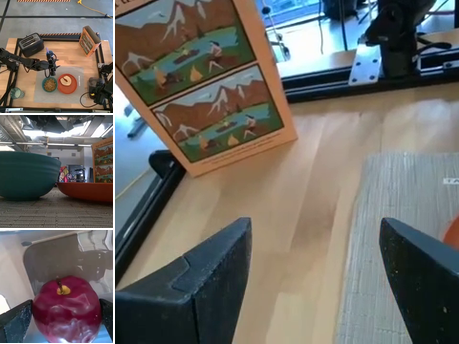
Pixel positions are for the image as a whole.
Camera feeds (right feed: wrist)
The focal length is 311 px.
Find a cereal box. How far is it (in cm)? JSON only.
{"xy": [184, 77], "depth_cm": 40.8}
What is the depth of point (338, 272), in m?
0.330
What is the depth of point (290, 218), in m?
0.404
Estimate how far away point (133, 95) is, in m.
0.410
